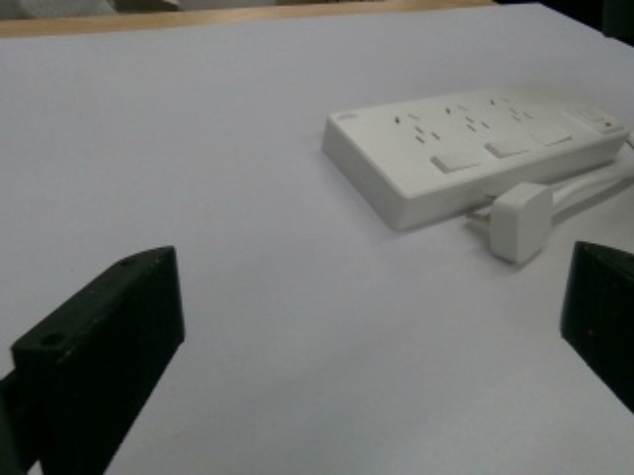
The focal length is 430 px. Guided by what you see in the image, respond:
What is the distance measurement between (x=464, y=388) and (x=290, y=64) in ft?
0.981

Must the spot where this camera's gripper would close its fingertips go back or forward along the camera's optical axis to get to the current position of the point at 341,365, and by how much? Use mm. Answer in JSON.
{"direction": "forward", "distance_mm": 63}

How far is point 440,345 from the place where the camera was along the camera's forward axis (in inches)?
7.41

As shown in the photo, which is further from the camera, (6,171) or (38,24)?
(38,24)

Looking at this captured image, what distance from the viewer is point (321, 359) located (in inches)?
6.98

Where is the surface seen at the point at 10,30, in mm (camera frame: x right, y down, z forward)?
(-272, -184, 386)

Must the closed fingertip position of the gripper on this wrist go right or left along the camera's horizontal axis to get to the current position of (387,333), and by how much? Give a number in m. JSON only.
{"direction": "right", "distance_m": 0.019}

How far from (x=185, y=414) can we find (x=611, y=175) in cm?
29.4

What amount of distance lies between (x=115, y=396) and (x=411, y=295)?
0.155 metres

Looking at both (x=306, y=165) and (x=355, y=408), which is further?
(x=306, y=165)

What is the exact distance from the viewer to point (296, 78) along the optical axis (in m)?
0.353

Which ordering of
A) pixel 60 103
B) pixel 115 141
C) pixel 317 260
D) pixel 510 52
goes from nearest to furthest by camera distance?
pixel 317 260
pixel 115 141
pixel 60 103
pixel 510 52

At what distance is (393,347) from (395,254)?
0.184 feet

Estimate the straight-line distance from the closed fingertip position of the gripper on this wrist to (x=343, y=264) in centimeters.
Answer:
10.2

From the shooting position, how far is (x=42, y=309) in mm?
178

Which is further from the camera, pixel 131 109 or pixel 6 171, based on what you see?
pixel 131 109

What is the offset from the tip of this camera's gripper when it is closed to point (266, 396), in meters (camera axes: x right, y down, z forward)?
(-0.031, 0.053, 0.050)

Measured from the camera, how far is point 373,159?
241 millimetres

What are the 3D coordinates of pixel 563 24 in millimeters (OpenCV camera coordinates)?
(326, -282, 557)

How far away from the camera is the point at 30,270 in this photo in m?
0.191

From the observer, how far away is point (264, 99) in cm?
32.1

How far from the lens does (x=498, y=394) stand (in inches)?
6.86

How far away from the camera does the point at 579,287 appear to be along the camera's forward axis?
0.281ft

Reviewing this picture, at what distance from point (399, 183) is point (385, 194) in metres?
0.011

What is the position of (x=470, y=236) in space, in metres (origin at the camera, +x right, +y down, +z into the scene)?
(0.087, -0.001, 0.241)

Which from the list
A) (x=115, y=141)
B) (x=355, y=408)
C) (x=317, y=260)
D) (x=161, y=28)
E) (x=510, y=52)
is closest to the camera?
(x=355, y=408)

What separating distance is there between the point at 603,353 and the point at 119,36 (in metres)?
0.411
